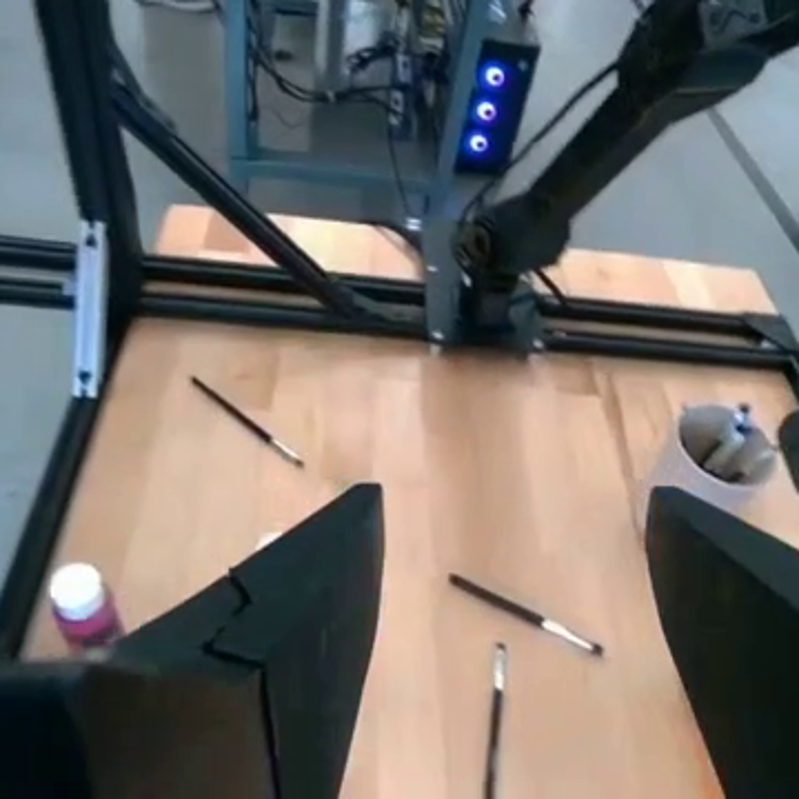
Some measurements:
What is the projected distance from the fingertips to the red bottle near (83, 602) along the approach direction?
About 253 millimetres along the axis.
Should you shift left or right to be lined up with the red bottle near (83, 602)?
Left, no doubt.
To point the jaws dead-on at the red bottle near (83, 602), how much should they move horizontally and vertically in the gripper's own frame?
Move 229 millimetres to the left and 206 millimetres down.
